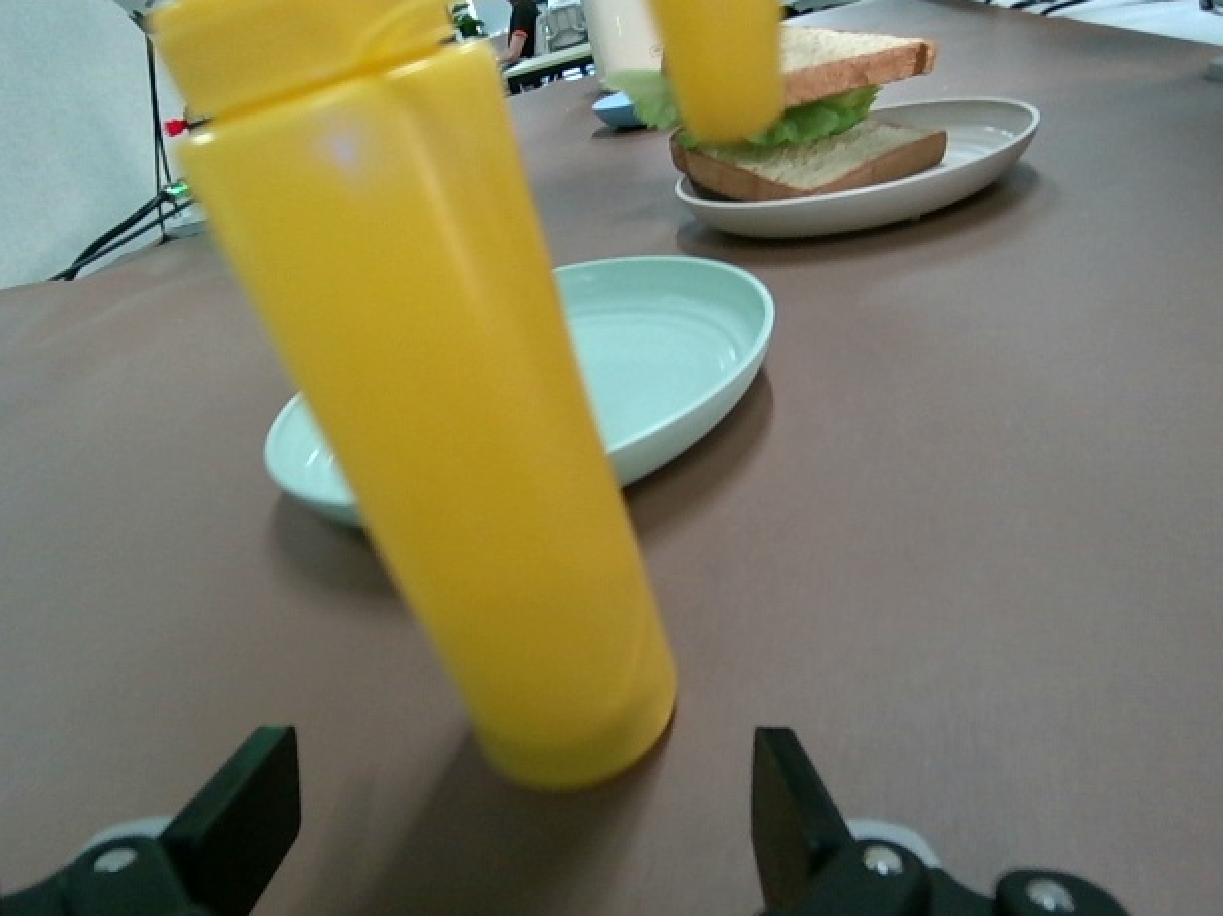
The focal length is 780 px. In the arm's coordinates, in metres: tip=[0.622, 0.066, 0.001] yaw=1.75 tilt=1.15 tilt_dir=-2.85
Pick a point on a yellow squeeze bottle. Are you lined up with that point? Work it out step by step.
Yellow squeeze bottle: at (354, 171)
Spot straight below the gripper: (542, 766)
Gap right in the image ≈ 0.014 m (as if seen from straight overhead; perspective puts the point's pixel left of the landing spot)
Gap up in the image ≈ -0.010 m (as if seen from straight overhead; perspective puts the point's pixel above the landing spot)
Image right, in the arm's axes = (cos(yaw), sin(yaw)) = (cos(1.75), sin(1.75)) = (-0.178, 0.984)
Image up, in the arm's axes = (-sin(yaw), cos(yaw)) = (-0.984, -0.178)
Move = gap right * image right + gap up * image up = 0.014 * (-0.178, 0.984) + (-0.010) * (-0.984, -0.178) = (0.007, 0.016) m
New position = tip + move = (0.622, 0.066) + (0.007, 0.016) = (0.629, 0.082) m
Distance to move = sqrt(0.007^2 + 0.016^2) = 0.017 m
Lined up (within 0.02 m)? 0.017 < 0.02, so yes
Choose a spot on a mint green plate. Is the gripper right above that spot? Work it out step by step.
Mint green plate: at (671, 332)
Spot straight below the gripper: (542, 766)
Gap right in the image ≈ 0.052 m
Gap up in the image ≈ 0.197 m
Image right, in the arm's axes = (cos(yaw), sin(yaw)) = (cos(1.75), sin(1.75)) = (-0.178, 0.984)
Image up, in the arm's axes = (-sin(yaw), cos(yaw)) = (-0.984, -0.178)
Move = gap right * image right + gap up * image up = 0.052 * (-0.178, 0.984) + 0.197 * (-0.984, -0.178) = (-0.203, 0.016) m
New position = tip + move = (0.622, 0.066) + (-0.203, 0.016) = (0.419, 0.082) m
Distance to move = sqrt((-0.203)^2 + 0.016^2) = 0.204 m
Lined up (within 0.02 m)? 0.204 >= 0.02, so no
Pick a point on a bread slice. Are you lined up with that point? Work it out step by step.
Bread slice: at (876, 151)
Spot straight below the gripper: (542, 766)
Gap right in the image ≈ 0.187 m
Gap up in the image ≈ 0.344 m
Image right, in the arm's axes = (cos(yaw), sin(yaw)) = (cos(1.75), sin(1.75)) = (-0.178, 0.984)
Image up, in the arm's axes = (-sin(yaw), cos(yaw)) = (-0.984, -0.178)
Move = gap right * image right + gap up * image up = 0.187 * (-0.178, 0.984) + 0.344 * (-0.984, -0.178) = (-0.372, 0.123) m
New position = tip + move = (0.622, 0.066) + (-0.372, 0.123) = (0.250, 0.189) m
Distance to move = sqrt((-0.372)^2 + 0.123^2) = 0.392 m
Lined up (within 0.02 m)? 0.392 >= 0.02, so no
